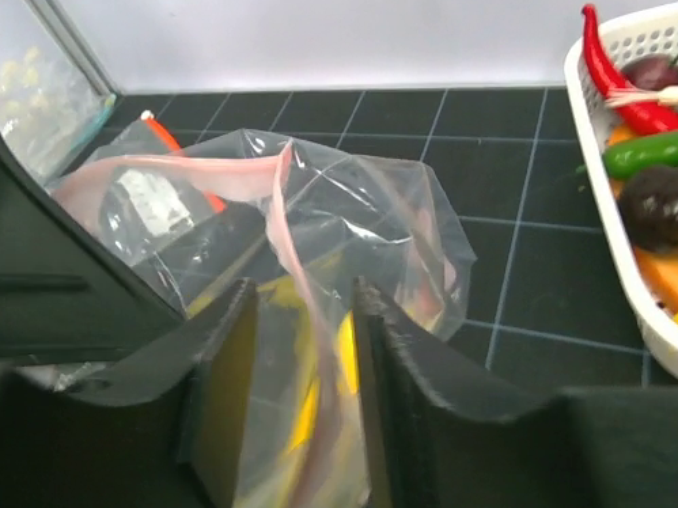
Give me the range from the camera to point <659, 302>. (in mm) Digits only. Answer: 400
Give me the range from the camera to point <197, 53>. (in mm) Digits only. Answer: 738
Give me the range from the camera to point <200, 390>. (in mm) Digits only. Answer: 76
